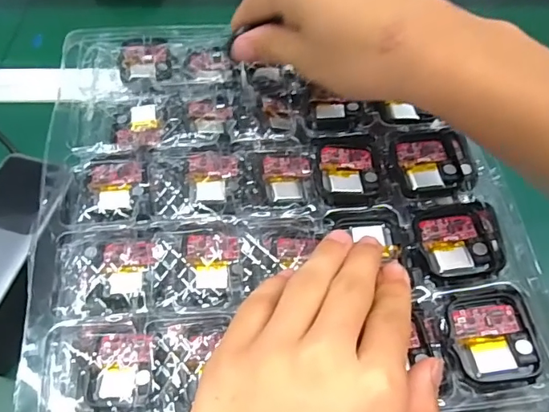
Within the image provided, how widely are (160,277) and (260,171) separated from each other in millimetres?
92

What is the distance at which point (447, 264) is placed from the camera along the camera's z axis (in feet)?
0.87

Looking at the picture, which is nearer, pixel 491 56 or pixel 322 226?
pixel 491 56

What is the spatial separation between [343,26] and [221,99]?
0.11 meters

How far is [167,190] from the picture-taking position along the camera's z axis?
0.949ft

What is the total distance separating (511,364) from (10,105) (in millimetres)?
387

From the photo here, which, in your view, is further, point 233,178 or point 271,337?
point 233,178

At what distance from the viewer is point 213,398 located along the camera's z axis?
0.627 ft

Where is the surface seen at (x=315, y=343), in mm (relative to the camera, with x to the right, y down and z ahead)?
(16, 56, 194)

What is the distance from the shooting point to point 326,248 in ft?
0.82

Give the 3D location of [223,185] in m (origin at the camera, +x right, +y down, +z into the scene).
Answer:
(-0.031, -0.012, 0.294)

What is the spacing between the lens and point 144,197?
28.7 cm

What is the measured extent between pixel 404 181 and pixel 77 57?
0.25 meters

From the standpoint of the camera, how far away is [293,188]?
0.985ft

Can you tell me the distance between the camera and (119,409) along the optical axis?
22.6 cm

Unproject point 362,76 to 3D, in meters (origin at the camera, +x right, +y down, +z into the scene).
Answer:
(0.045, -0.067, 0.257)

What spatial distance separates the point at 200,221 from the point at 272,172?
0.06 meters

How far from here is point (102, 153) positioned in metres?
0.30

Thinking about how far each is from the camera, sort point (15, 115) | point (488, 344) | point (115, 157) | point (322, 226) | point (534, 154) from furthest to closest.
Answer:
point (15, 115) > point (115, 157) > point (322, 226) > point (488, 344) > point (534, 154)

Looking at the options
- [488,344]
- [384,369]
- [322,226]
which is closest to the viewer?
[384,369]

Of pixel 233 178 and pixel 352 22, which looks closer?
pixel 352 22

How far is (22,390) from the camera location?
22.2 centimetres

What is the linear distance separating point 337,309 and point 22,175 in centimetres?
22.6
